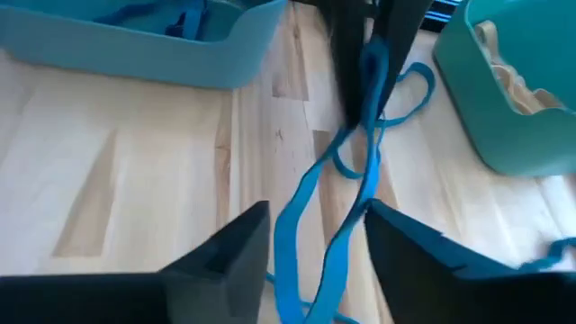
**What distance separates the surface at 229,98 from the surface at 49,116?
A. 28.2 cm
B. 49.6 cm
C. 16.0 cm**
C. 16.0 cm

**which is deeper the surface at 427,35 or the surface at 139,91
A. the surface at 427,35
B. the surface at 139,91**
A. the surface at 427,35

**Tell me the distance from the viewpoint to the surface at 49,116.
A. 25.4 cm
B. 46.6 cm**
A. 25.4 cm

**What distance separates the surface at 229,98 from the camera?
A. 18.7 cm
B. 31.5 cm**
B. 31.5 cm

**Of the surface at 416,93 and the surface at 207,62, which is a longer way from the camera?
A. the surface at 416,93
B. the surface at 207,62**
A. the surface at 416,93

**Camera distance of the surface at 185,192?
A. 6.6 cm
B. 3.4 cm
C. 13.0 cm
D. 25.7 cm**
D. 25.7 cm

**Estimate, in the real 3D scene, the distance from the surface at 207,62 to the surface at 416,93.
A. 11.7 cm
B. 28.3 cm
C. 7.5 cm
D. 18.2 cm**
B. 28.3 cm

